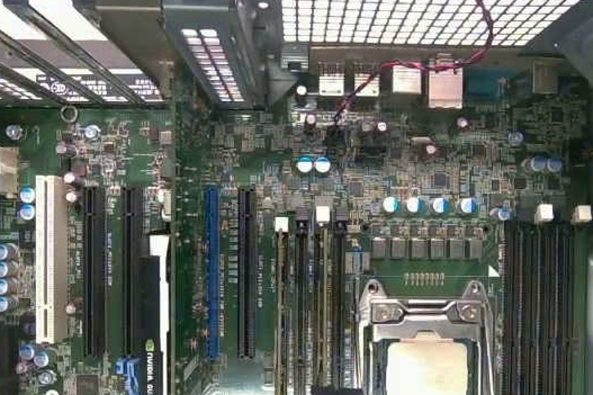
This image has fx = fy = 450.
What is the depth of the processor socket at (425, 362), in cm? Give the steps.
Physical size ≈ 7.3 cm
Endpoints: (358, 362), (491, 362)
Size in the image = 491 − 358 = 133 px
Depth = focal length × physical size ÷ size in the image = 450 × 7.3 ÷ 133 = 24.7 cm
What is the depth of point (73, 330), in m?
0.239
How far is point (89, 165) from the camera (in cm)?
23.8
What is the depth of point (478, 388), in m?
0.238
